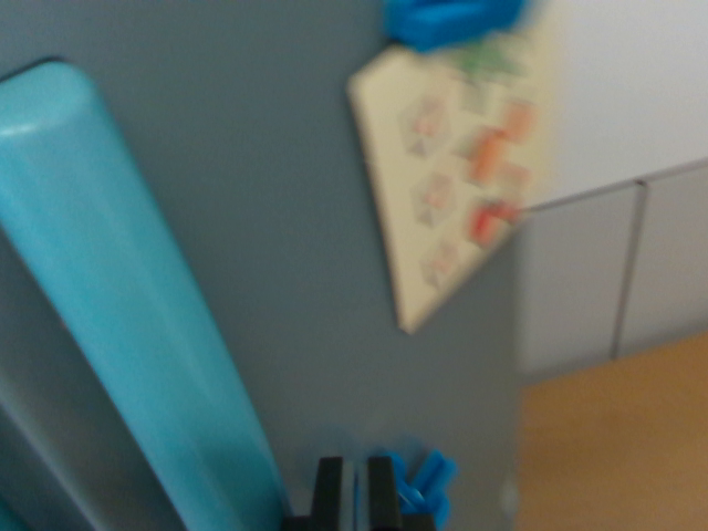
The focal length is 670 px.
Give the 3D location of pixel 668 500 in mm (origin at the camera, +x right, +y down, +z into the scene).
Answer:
(193, 142, 424)

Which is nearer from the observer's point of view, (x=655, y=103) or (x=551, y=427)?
(x=655, y=103)

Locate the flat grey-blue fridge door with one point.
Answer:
(288, 221)

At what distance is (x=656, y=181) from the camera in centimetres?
41.8

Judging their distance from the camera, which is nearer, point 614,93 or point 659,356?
point 614,93

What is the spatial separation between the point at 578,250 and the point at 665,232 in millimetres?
64

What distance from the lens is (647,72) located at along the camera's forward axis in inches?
14.20

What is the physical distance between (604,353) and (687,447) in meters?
0.09

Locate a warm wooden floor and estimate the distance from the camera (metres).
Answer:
(620, 437), 0.464 metres

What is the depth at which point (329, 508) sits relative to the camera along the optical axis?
0.403ft

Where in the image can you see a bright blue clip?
(448, 20)

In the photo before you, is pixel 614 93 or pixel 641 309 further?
pixel 641 309

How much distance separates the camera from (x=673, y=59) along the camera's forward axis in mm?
359

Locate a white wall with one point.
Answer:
(631, 83)

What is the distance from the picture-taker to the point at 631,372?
506 millimetres

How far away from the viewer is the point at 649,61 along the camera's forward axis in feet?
1.17

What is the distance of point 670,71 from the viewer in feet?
1.20

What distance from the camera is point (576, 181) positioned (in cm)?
39.7

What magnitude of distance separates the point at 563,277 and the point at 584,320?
5.4 cm

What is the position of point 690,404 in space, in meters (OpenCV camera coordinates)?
(0.232, 0.092, 0.477)

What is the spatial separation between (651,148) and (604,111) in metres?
0.05
